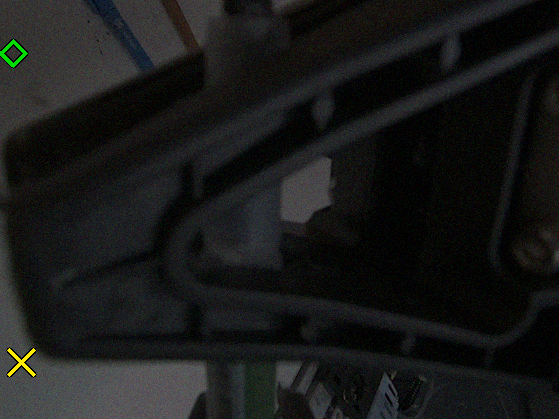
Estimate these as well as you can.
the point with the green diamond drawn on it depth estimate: 27 cm
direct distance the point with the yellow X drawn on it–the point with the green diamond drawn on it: 20 cm
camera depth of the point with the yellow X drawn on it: 24 cm
